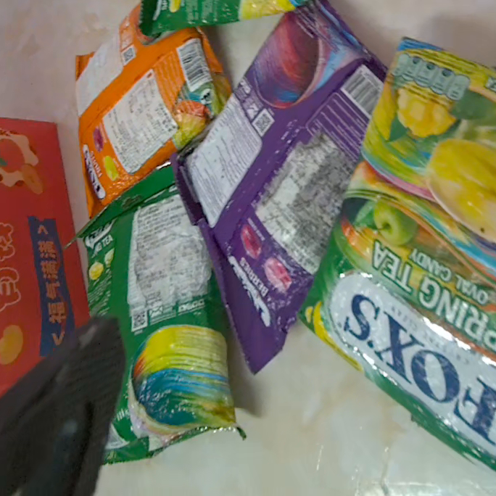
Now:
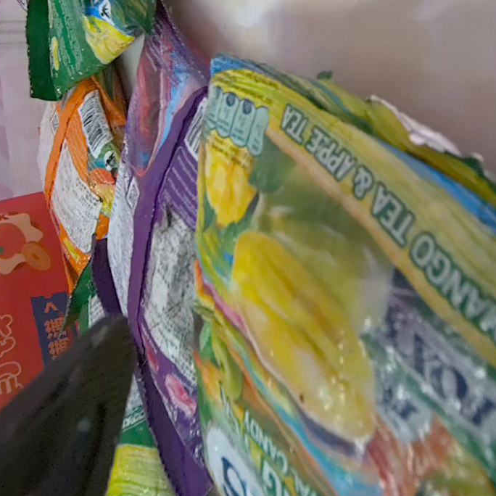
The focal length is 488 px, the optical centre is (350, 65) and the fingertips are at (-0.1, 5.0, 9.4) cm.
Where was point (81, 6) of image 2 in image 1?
out of view
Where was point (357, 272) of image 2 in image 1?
out of view
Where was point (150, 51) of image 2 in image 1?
[302, 22]
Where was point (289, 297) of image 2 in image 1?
[488, 174]
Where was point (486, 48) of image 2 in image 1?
out of view
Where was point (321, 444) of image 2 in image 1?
[494, 254]
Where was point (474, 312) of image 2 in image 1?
out of view
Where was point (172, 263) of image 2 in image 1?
[311, 171]
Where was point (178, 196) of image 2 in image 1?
[331, 124]
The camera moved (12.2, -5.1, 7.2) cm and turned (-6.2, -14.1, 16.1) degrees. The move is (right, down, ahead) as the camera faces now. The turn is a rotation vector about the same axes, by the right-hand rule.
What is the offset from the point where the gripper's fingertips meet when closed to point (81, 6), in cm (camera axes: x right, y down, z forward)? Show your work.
In image 1: out of view, so can't triangulate
Depth ~ 22.2 cm
Right of the camera ~ -12.3 cm
Down from the camera ~ -2.5 cm
Offset = (right, down, depth) - fingertips = (-12.3, -2.5, 22.2) - (-0.1, 5.0, 9.4) = (-12.2, -7.5, 12.8) cm
Between the fingers? no
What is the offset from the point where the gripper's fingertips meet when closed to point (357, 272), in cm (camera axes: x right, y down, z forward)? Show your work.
In image 1: out of view, so can't triangulate
Depth ~ 9.5 cm
Right of the camera ~ 0.1 cm
Down from the camera ~ 3.8 cm
Offset = (right, down, depth) - fingertips = (0.1, 3.8, 9.5) - (-0.1, 5.0, 9.4) = (0.2, -1.2, 0.1) cm
Between the fingers? maybe
